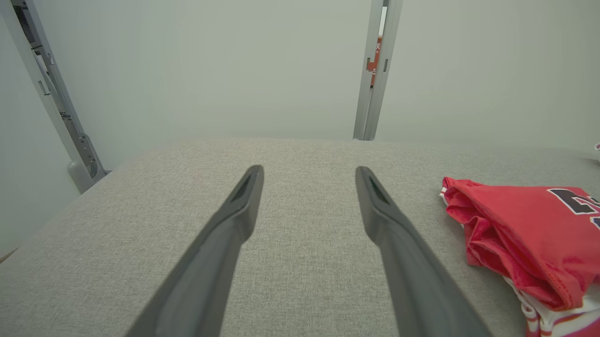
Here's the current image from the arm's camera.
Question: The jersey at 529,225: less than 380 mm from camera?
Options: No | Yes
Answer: Yes

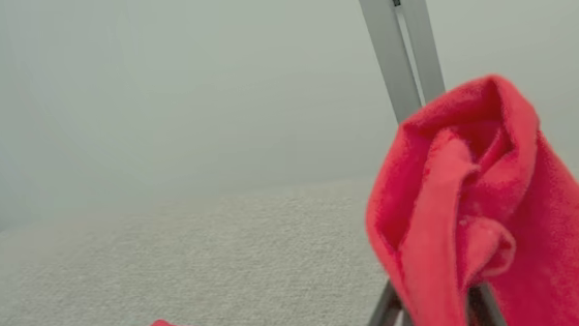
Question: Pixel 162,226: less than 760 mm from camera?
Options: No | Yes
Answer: Yes

